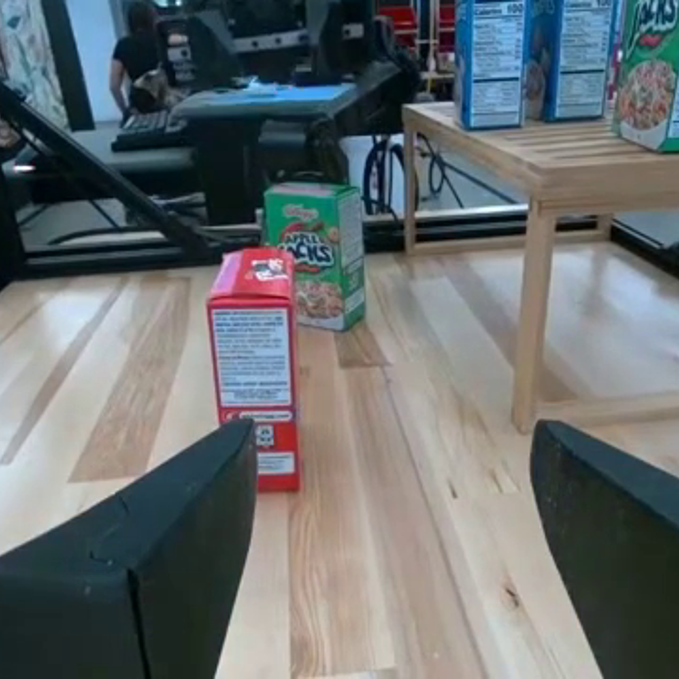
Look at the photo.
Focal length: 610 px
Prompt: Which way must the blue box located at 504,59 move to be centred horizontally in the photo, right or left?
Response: left

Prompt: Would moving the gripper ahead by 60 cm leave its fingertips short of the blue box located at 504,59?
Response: no

